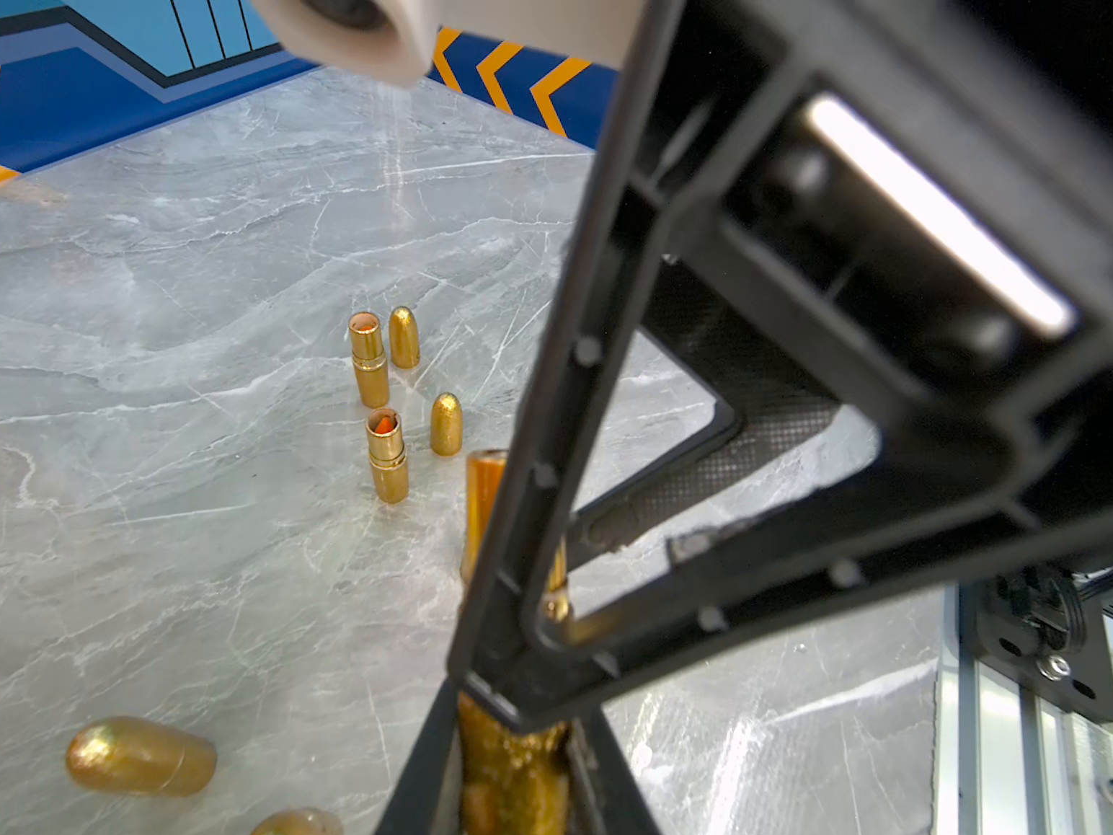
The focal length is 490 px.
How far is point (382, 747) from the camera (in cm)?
20.5
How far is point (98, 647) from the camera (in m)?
0.21
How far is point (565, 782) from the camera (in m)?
0.07
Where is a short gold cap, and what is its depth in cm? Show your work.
Position in the image: (404, 344)
Opposite edges: (400, 306), (407, 369)
Size in the image = sqrt((407 - 400)^2 + (369 - 306)^2) = 63 px
True size: about 3.9 cm
Depth = focal length * true size / size in the image = 490 * 3.9 / 63 = 30.3 cm
